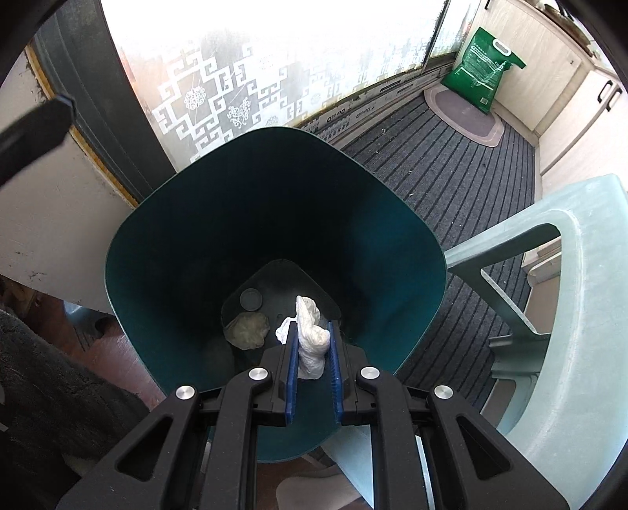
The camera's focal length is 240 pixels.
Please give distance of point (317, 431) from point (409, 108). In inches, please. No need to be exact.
~36 inches
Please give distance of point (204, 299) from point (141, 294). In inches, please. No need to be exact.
~6 inches
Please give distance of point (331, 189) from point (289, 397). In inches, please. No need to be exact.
~8 inches
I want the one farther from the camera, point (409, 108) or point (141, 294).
Point (409, 108) is the farther one.
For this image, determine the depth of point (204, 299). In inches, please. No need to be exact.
I'd estimate 13 inches.
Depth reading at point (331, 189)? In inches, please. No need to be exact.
It's roughly 9 inches from the lens.
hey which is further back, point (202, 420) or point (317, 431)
My answer is point (317, 431).
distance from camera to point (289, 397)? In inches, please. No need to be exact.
3 inches.
